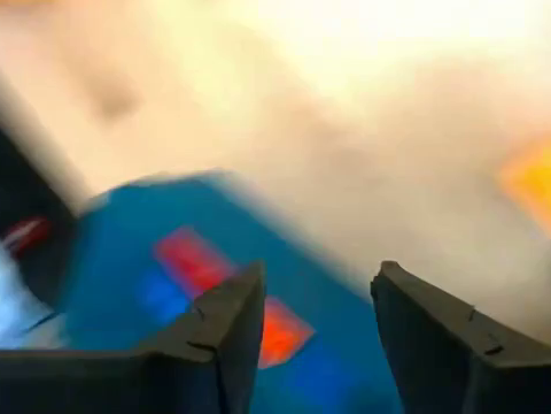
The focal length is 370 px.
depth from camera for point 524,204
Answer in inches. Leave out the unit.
6.4
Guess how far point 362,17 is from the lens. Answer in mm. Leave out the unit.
167
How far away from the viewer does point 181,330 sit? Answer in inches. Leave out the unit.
2.5
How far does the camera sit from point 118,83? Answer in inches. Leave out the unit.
9.4
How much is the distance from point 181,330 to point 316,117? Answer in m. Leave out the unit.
0.149
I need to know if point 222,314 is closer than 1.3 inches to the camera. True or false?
false
